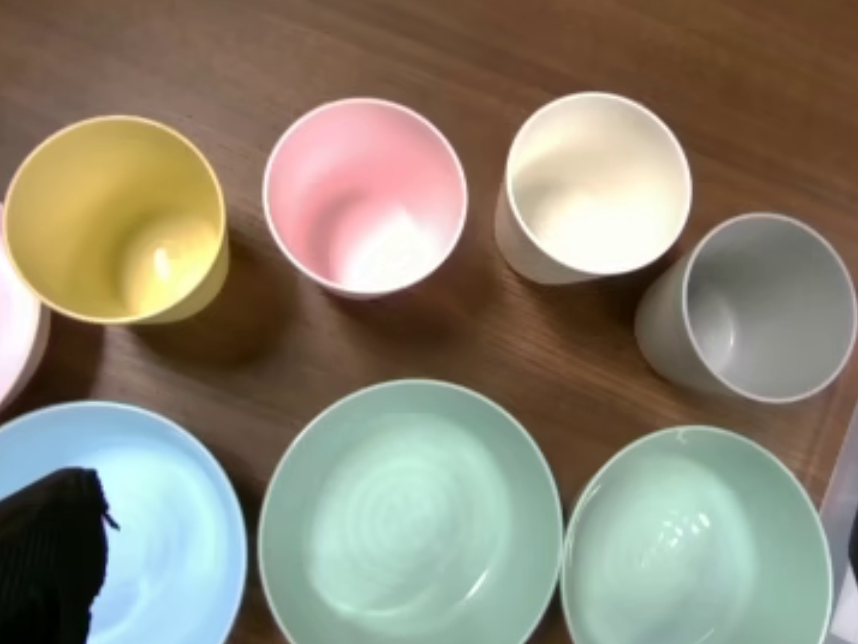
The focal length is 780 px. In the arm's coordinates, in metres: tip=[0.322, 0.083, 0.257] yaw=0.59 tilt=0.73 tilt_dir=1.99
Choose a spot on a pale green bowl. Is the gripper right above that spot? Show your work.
Pale green bowl: at (412, 522)
Going straight down, the gripper lands at: (387, 460)
Offset right in the picture ≈ 0.012 m
Offset up in the picture ≈ -0.026 m
Picture right, in the arm's axes = (cos(yaw), sin(yaw)) = (cos(0.59), sin(0.59)) = (0.831, 0.556)
Picture up, in the arm's axes = (-sin(yaw), cos(yaw)) = (-0.556, 0.831)
Move = offset right * picture right + offset up * picture up = 0.012 * (0.831, 0.556) + (-0.026) * (-0.556, 0.831) = (0.024, -0.015) m
Target = tip + move = (0.322, 0.083) + (0.024, -0.015) = (0.346, 0.068) m
Distance to move = sqrt(0.024^2 + (-0.015)^2) = 0.028 m
Lined up (within 0.02 m)? 0.028 >= 0.02, so no
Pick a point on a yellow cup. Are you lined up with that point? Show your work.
Yellow cup: at (116, 207)
Going straight down, the gripper lands at: (387, 460)
Offset right in the picture ≈ -0.123 m
Offset up in the picture ≈ 0.105 m
Picture right, in the arm's axes = (cos(yaw), sin(yaw)) = (cos(0.59), sin(0.59)) = (0.831, 0.556)
Picture up, in the arm's axes = (-sin(yaw), cos(yaw)) = (-0.556, 0.831)
Move = offset right * picture right + offset up * picture up = -0.123 * (0.831, 0.556) + 0.105 * (-0.556, 0.831) = (-0.161, 0.019) m
Target = tip + move = (0.322, 0.083) + (-0.161, 0.019) = (0.161, 0.102) m
Distance to move = sqrt((-0.161)^2 + 0.019^2) = 0.162 m
Lined up (within 0.02 m)? 0.162 >= 0.02, so no
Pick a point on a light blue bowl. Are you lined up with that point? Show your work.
Light blue bowl: at (171, 599)
Going straight down, the gripper lands at: (387, 460)
Offset right in the picture ≈ -0.087 m
Offset up in the picture ≈ -0.057 m
Picture right, in the arm's axes = (cos(yaw), sin(yaw)) = (cos(0.59), sin(0.59)) = (0.831, 0.556)
Picture up, in the arm's axes = (-sin(yaw), cos(yaw)) = (-0.556, 0.831)
Move = offset right * picture right + offset up * picture up = -0.087 * (0.831, 0.556) + (-0.057) * (-0.556, 0.831) = (-0.041, -0.096) m
Target = tip + move = (0.322, 0.083) + (-0.041, -0.096) = (0.281, -0.013) m
Distance to move = sqrt((-0.041)^2 + (-0.096)^2) = 0.104 m
Lined up (within 0.02 m)? 0.104 >= 0.02, so no
